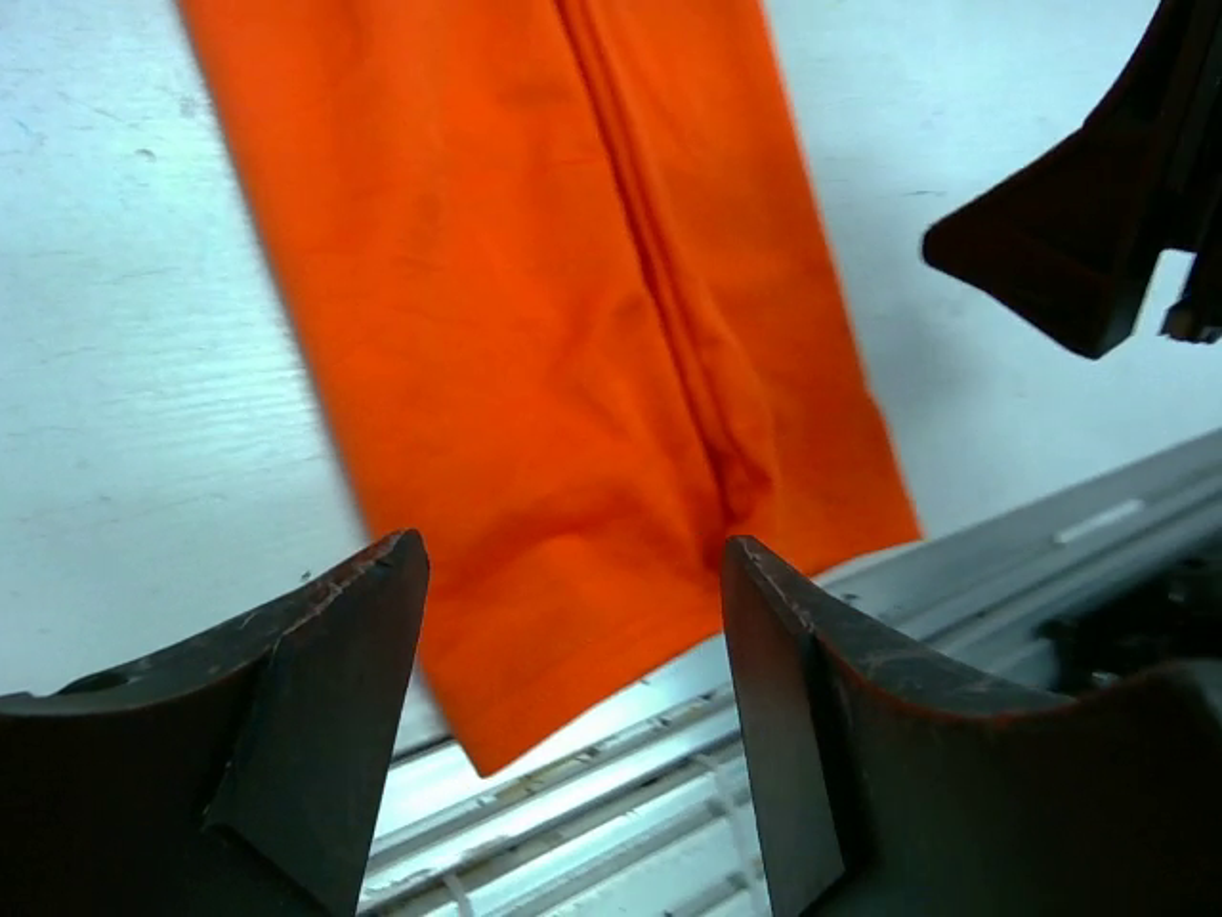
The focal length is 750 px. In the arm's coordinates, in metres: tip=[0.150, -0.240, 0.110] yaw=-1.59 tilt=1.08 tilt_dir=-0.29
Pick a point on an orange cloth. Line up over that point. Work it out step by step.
Orange cloth: pixel (537, 218)
Going straight down, the gripper lands at: (447, 554)
Gap right in the image ≈ 0.026 m
Gap up in the image ≈ 0.114 m
Image right, in the arm's axes = (cos(yaw), sin(yaw)) = (cos(-1.59), sin(-1.59)) = (-0.019, -1.000)
Image up, in the arm's axes = (-sin(yaw), cos(yaw)) = (1.000, -0.019)
Move = gap right * image right + gap up * image up = 0.026 * (-0.019, -1.000) + 0.114 * (1.000, -0.019) = (0.114, -0.028) m
Goal = tip + move = (0.150, -0.240) + (0.114, -0.028) = (0.264, -0.268) m
Length of the move = sqrt(0.114^2 + (-0.028)^2) = 0.117 m
Already lined up (within 0.02 m)? 0.117 >= 0.02, so no
